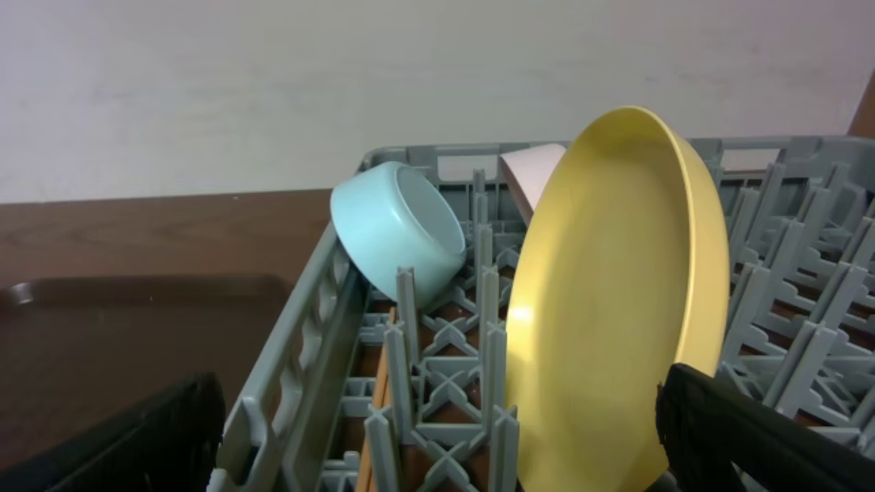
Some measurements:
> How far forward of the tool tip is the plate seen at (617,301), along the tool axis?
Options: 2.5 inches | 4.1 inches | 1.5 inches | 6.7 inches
4.1 inches
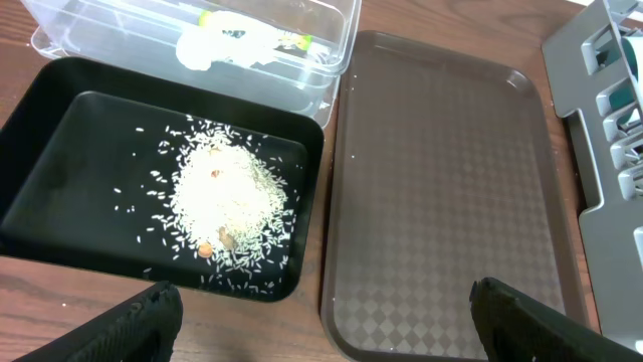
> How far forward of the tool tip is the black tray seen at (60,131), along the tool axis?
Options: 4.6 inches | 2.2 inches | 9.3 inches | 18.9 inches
9.3 inches
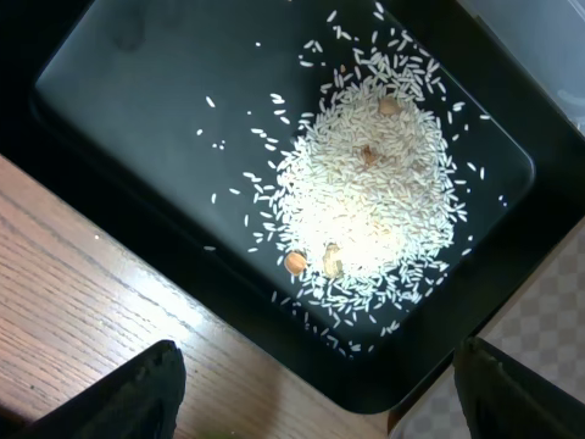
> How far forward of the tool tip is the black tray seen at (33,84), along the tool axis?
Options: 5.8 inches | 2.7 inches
5.8 inches
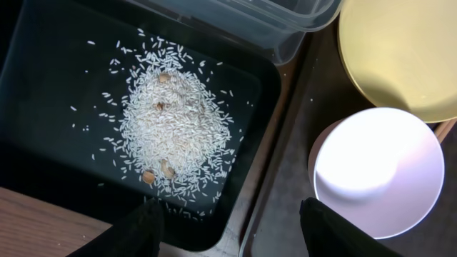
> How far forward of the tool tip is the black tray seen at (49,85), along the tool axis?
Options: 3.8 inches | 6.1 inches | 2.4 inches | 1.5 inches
6.1 inches
